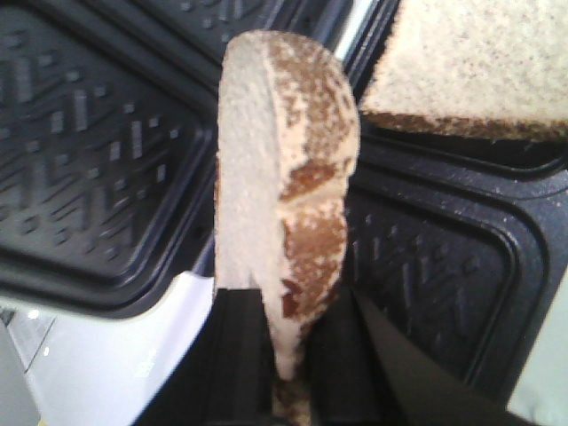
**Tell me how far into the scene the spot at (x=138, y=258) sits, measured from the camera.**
222 mm

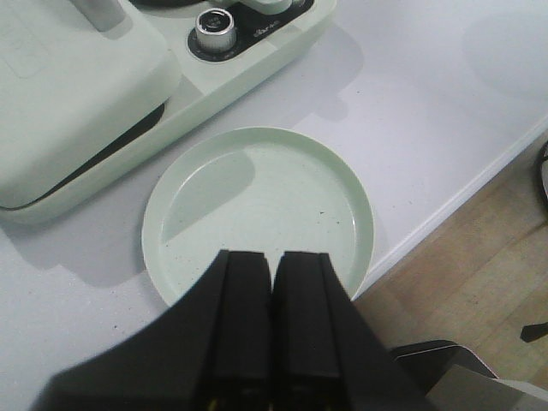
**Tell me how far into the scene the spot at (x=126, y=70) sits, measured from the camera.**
283 mm

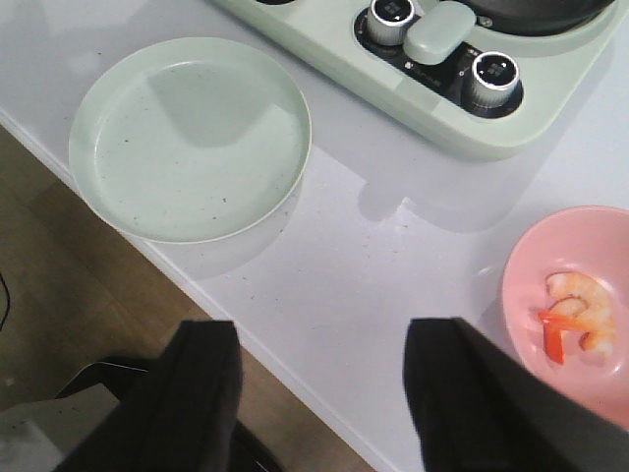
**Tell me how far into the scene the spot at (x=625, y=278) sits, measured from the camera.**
332 mm

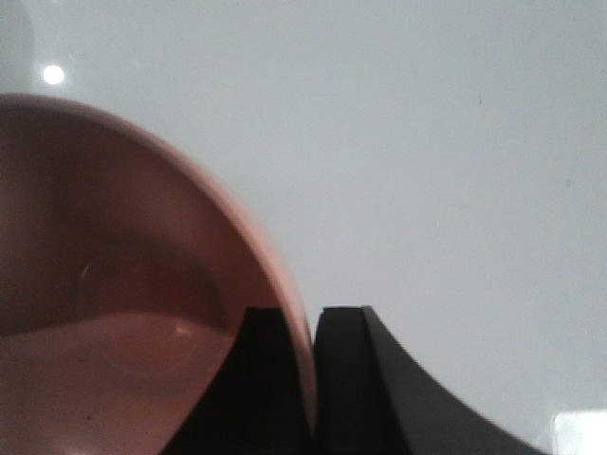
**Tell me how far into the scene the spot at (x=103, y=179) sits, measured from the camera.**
145 mm

